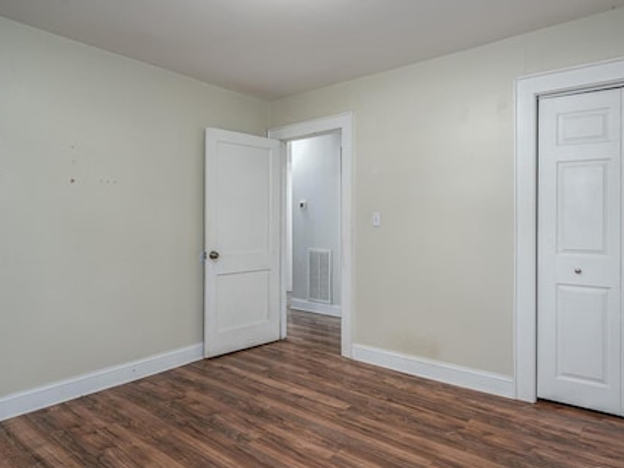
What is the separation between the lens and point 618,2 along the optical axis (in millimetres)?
2342

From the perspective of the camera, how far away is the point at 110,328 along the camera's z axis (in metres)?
3.36

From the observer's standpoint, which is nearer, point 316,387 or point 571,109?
point 571,109

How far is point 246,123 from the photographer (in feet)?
14.1

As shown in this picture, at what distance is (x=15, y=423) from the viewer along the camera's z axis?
2767 mm

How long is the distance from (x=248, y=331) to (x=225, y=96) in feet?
7.49

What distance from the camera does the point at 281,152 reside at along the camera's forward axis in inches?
177

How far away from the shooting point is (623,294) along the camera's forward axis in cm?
252

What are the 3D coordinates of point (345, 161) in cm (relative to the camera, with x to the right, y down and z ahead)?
(31, -67, 385)

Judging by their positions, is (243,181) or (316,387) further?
(243,181)

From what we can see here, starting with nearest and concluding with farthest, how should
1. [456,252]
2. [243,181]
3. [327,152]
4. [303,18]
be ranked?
[303,18], [456,252], [243,181], [327,152]

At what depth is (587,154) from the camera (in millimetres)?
2611

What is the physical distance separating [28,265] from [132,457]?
1.46m

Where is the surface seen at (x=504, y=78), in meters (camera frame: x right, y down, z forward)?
(1.37, -1.10, 2.88)

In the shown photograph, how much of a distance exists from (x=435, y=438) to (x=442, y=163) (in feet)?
6.28

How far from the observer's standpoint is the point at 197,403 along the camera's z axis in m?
2.99

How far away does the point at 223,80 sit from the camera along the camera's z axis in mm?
3860

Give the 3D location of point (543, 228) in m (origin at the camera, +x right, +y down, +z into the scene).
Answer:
(1.58, -0.04, 2.80)

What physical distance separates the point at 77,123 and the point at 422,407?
3107 millimetres

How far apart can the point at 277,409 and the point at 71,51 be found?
2.87 meters

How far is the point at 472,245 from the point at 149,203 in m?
2.58

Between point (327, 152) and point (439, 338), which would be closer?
point (439, 338)

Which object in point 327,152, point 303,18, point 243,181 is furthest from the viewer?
point 327,152
